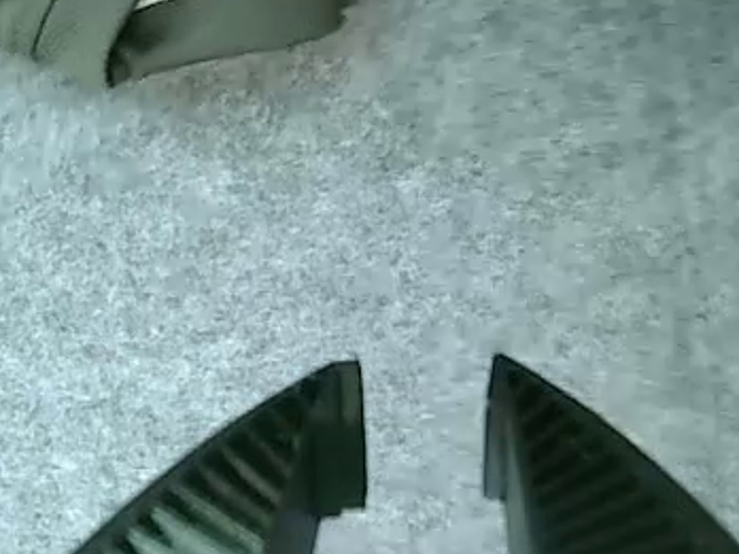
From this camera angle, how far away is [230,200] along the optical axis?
244 mm

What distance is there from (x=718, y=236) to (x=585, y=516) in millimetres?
131

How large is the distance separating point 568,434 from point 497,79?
0.389ft

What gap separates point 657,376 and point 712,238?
0.04 meters

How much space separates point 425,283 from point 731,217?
7.4 cm

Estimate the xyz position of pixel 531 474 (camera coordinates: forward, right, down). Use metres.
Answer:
(0.110, 0.019, 0.023)

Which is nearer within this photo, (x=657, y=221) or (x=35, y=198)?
(x=657, y=221)

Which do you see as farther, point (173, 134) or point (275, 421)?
point (173, 134)

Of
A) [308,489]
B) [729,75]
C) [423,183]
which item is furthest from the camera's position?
[423,183]

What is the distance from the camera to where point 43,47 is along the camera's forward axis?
0.21 m

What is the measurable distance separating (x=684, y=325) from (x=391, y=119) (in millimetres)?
84

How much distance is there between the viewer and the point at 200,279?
0.831ft

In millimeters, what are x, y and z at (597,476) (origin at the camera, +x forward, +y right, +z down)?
(109, 26, 23)

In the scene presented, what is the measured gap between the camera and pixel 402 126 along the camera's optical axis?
227mm

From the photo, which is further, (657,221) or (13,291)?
(13,291)

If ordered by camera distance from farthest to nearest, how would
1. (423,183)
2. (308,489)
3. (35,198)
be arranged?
(35,198) > (423,183) > (308,489)

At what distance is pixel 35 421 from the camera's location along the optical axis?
0.28 m

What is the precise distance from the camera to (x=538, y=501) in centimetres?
10.5

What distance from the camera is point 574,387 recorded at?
0.769 ft

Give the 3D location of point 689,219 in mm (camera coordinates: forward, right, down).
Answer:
(215, 73, -13)

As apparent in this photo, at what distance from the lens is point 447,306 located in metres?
0.24

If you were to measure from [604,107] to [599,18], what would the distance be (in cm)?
2.0

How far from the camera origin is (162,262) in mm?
255
